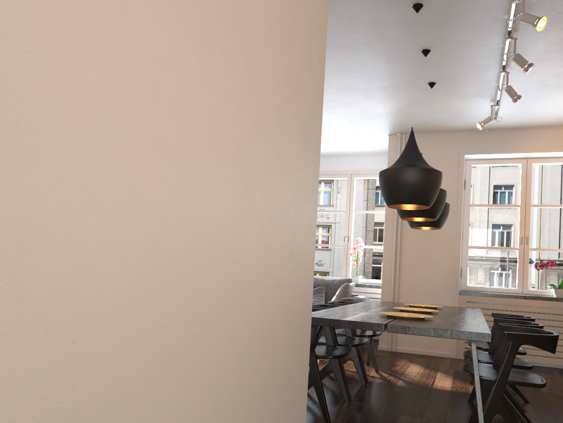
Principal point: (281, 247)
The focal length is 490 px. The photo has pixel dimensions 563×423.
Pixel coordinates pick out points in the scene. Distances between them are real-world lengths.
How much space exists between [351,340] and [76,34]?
144 inches

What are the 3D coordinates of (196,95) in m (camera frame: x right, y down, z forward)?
(-0.13, -0.23, 0.72)

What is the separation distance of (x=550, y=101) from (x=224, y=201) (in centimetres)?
514

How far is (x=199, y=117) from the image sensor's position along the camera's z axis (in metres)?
0.73

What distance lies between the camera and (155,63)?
629 millimetres

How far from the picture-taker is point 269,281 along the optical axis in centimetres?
102

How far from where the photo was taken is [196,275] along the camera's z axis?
741 mm

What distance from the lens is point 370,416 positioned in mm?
3272

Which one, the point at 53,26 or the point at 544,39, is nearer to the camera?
the point at 53,26

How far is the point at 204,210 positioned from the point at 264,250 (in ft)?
0.83

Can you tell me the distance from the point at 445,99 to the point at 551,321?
2.80 meters

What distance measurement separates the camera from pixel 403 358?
5647 mm

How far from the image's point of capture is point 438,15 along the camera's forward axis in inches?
135

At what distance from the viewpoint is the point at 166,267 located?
2.19 feet

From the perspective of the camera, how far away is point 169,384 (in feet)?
2.25

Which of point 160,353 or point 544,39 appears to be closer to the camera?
point 160,353

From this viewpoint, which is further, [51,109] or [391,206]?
[391,206]

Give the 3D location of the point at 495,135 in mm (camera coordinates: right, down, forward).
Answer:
(2590, -1360, 5896)

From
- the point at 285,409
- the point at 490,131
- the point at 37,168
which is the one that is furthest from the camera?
the point at 490,131

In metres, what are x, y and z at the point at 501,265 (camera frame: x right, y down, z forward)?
(23.44, 1.88, 51.89)

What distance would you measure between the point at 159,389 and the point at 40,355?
0.22 metres

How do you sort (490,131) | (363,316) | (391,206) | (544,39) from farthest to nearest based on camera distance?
1. (490,131)
2. (544,39)
3. (391,206)
4. (363,316)

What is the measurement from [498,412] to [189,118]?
8.69 ft
